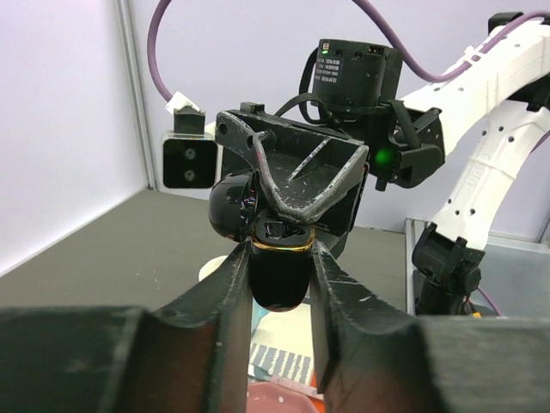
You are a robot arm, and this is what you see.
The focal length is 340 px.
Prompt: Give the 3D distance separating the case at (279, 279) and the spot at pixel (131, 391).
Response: 7.6 centimeters

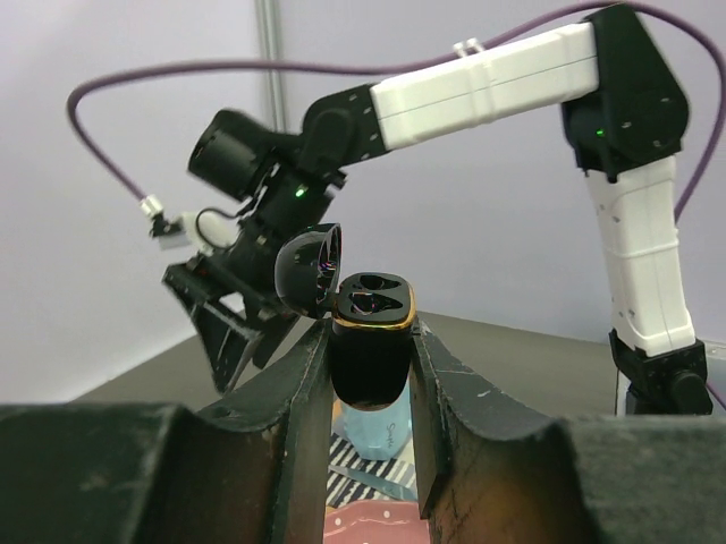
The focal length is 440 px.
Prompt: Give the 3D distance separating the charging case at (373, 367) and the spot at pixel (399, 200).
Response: 81.7 centimeters

